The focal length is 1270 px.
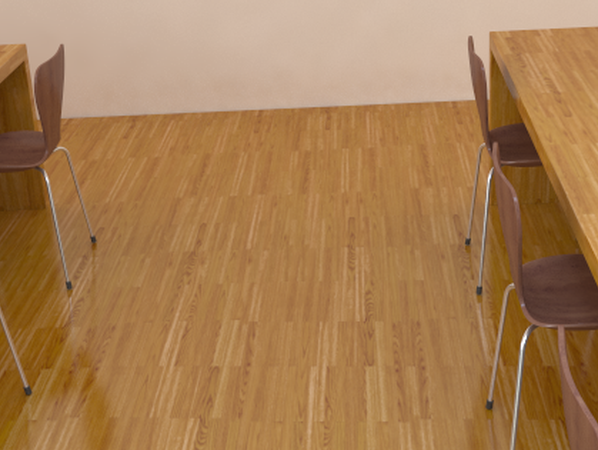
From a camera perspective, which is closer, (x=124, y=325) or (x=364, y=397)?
(x=364, y=397)

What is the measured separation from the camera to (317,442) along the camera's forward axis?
299 centimetres

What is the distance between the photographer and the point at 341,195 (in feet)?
15.4

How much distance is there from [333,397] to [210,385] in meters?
0.34

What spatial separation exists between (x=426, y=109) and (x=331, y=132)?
0.52m

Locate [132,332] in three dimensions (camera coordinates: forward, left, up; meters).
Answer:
(3.65, 0.48, -0.31)

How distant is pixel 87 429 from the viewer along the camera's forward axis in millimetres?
3119

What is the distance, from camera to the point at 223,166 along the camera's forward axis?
511cm

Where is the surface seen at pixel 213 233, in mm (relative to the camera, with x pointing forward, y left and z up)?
(4385, 295, -31)

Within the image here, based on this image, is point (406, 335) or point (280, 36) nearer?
point (406, 335)

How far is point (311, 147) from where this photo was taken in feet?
17.3

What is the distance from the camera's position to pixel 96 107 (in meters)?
5.94

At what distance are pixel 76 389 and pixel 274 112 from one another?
8.96 ft

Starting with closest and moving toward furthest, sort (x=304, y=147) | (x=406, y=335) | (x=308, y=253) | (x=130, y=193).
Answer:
(x=406, y=335), (x=308, y=253), (x=130, y=193), (x=304, y=147)

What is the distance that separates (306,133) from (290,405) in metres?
2.46

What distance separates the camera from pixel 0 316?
319 centimetres

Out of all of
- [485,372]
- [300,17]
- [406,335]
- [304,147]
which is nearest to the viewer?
[485,372]

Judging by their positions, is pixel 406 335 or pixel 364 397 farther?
pixel 406 335

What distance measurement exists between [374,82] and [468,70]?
431mm

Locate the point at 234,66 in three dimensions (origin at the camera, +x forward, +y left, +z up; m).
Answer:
(5.85, 0.29, 0.72)

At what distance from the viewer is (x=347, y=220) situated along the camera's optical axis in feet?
14.5

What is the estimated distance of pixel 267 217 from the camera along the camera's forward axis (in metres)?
4.51

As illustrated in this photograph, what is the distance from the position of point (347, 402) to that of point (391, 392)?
0.40ft
